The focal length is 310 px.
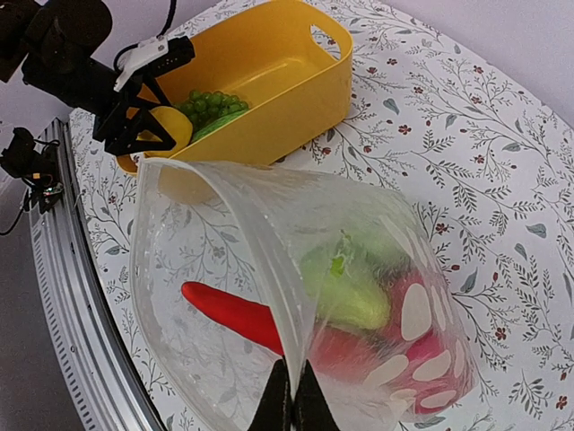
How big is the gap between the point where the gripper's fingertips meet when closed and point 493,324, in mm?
282

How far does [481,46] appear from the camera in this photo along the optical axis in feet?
1.295

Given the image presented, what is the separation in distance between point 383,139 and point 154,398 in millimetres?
440

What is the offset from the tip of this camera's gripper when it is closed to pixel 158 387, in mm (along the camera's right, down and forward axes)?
(-162, 162, 219)

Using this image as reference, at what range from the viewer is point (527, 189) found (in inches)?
11.93

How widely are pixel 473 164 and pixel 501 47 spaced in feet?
0.778

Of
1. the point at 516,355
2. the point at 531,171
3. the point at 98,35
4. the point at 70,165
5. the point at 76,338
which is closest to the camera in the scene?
the point at 98,35

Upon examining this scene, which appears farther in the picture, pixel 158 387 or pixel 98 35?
pixel 158 387

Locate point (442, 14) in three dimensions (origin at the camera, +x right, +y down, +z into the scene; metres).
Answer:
(0.274, -0.352, 0.416)

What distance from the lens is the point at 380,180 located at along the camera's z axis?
354mm

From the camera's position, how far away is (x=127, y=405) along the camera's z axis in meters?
0.308

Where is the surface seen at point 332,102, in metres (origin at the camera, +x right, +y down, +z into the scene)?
(0.052, -0.129, 0.340)

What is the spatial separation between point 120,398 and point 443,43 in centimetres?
73.7

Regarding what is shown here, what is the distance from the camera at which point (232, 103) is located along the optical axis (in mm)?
426

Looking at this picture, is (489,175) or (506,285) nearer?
(506,285)

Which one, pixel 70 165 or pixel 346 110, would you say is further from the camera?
pixel 70 165

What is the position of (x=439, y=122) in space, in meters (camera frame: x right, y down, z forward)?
(0.204, -0.123, 0.368)

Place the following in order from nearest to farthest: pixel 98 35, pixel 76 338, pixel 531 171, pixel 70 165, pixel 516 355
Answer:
pixel 98 35
pixel 516 355
pixel 531 171
pixel 76 338
pixel 70 165

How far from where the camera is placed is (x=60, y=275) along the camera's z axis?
416 millimetres

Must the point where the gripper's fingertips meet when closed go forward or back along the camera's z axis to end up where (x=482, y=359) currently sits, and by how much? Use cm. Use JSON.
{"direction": "forward", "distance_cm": 15.6}

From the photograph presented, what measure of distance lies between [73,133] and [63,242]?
28.4 centimetres

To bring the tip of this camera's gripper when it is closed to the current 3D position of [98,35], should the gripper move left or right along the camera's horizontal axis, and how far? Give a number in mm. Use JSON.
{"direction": "left", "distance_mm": 170}

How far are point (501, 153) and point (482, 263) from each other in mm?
154

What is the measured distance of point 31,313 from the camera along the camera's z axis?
401 mm

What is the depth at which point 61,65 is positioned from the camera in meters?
0.206

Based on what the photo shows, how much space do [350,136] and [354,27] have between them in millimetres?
262

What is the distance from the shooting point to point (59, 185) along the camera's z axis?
19.13 inches
